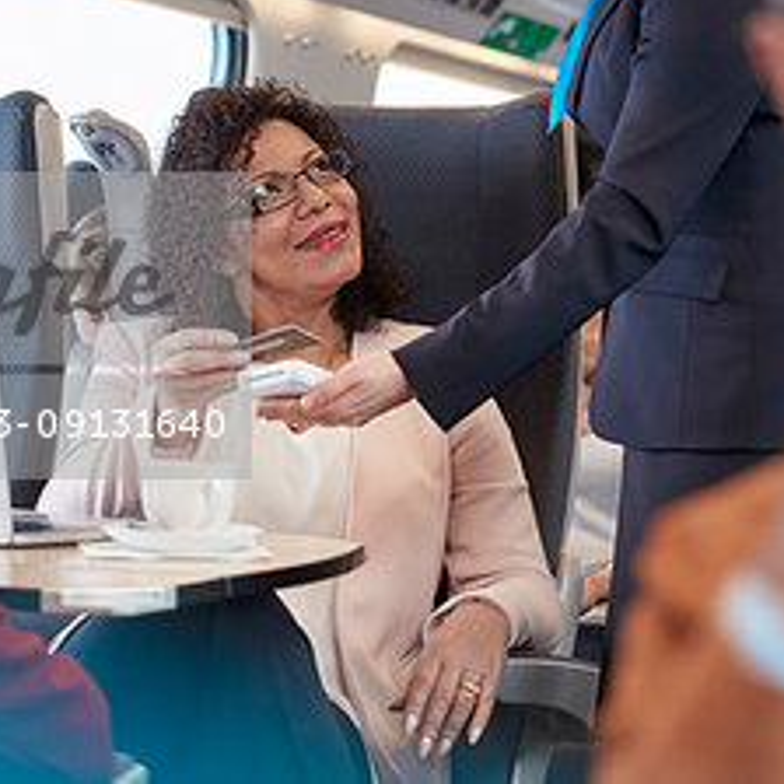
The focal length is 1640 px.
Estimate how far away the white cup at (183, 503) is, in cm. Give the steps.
Edges: (142, 502), (236, 502)
Physical size: about 11.5 cm
Size in the image = 236 - 142 = 94 px
Distance from the camera = focal length * physical size / size in the image = 1640 * 11.5 / 94 = 200.6 cm
